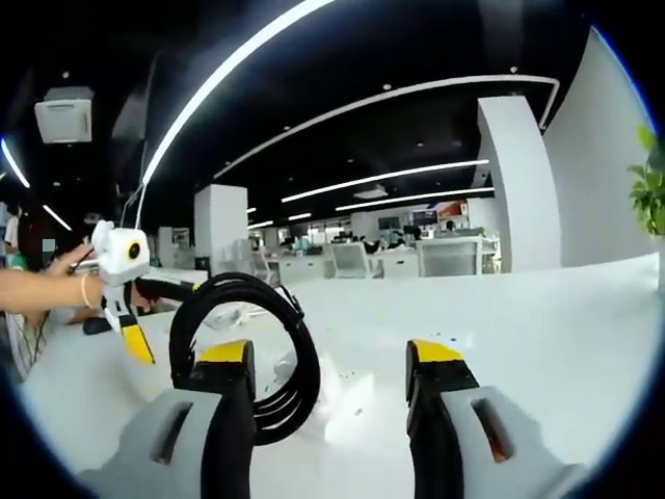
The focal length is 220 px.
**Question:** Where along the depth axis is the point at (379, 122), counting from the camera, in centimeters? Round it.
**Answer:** It's roughly 279 centimeters from the lens.

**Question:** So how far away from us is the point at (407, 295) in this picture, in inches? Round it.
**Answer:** It's about 23 inches away.

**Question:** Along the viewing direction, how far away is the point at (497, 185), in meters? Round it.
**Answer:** Close to 2.03 meters.

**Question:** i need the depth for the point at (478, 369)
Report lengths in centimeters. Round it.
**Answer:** The camera is 19 centimeters from the point at (478, 369).

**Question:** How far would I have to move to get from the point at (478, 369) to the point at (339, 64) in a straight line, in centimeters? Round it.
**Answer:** Straight line: 256 centimeters.

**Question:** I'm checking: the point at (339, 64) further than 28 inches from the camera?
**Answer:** Yes.

